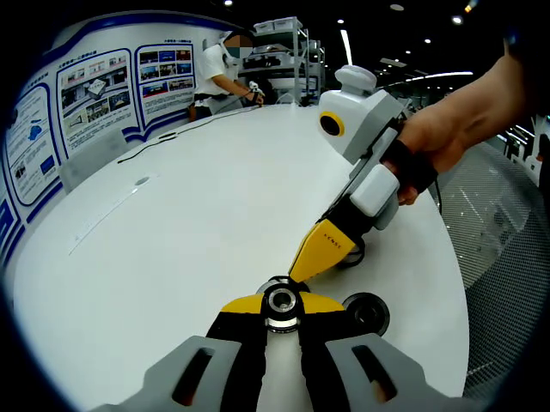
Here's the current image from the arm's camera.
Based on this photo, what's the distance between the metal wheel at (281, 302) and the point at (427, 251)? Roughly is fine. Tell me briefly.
I get 0.18 metres.
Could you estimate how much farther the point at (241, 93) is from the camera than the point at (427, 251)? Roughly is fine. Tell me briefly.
Close to 1.00 metres.
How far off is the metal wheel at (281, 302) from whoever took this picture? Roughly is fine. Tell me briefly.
I'd say 0.13 metres.
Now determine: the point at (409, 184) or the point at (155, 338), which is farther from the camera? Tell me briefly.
The more distant is the point at (409, 184).
